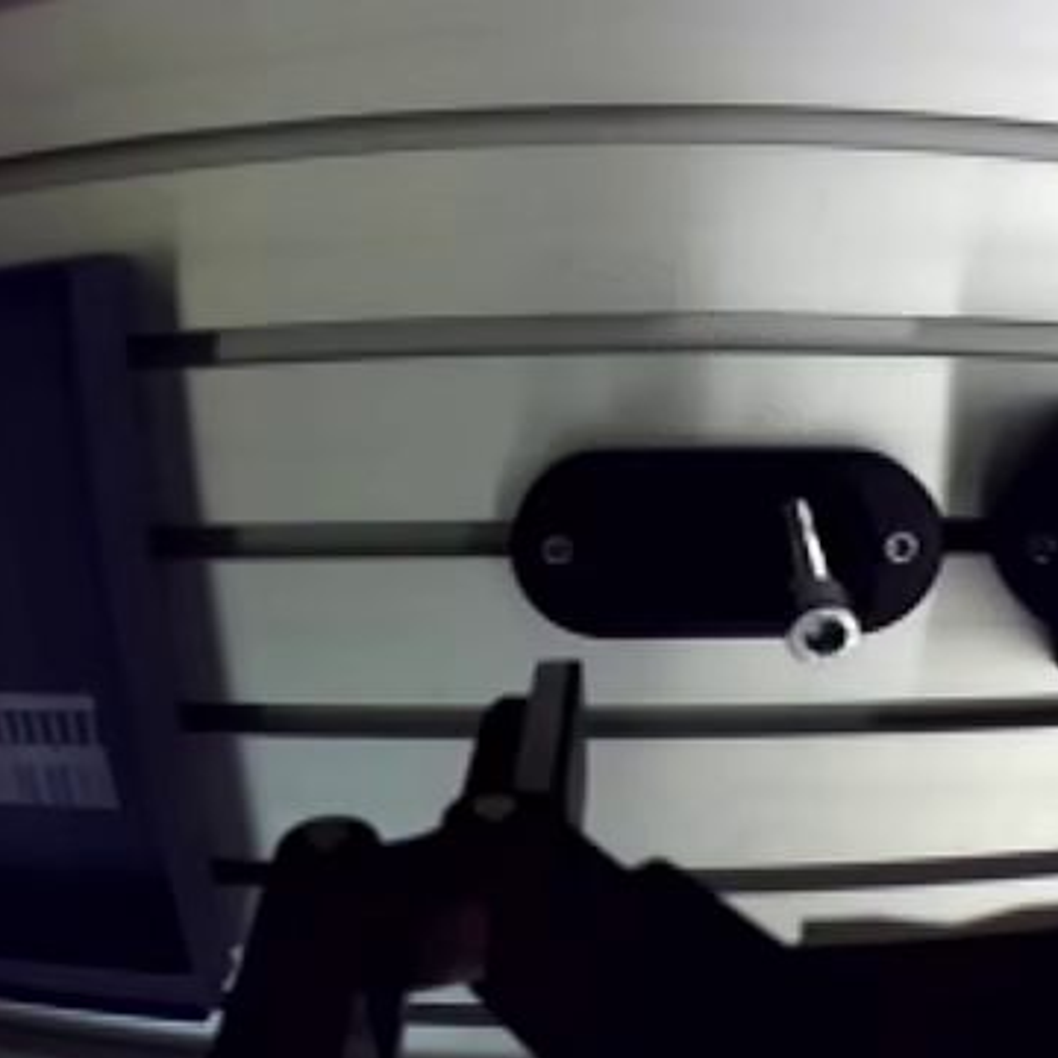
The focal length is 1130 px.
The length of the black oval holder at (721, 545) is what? The length of the black oval holder at (721, 545) is about 105 mm.
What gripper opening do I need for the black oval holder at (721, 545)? Side to side, the width of the black oval holder at (721, 545) is about 45 mm.
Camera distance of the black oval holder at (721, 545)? As far as I can tell, the black oval holder at (721, 545) is 263 mm from the camera.
